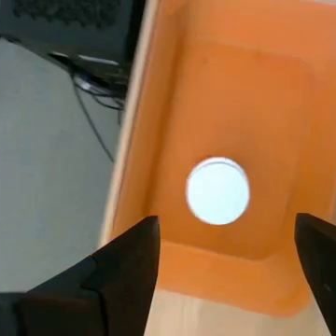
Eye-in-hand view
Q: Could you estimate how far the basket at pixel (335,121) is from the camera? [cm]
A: Roughly 18.5 cm.
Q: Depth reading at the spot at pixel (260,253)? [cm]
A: Roughly 23.6 cm from the viewpoint.
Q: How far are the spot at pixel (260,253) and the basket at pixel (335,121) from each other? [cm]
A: 11.6 cm
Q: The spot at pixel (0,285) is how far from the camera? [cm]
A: It's 117.3 cm away.
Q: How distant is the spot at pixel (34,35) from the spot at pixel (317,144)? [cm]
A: Close to 52.6 cm.
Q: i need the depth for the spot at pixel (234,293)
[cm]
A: That's 18.7 cm.
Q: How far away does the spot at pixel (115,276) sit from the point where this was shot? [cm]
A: 6.6 cm, roughly.
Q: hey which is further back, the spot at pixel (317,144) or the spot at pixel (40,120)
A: The spot at pixel (40,120), I'd say.
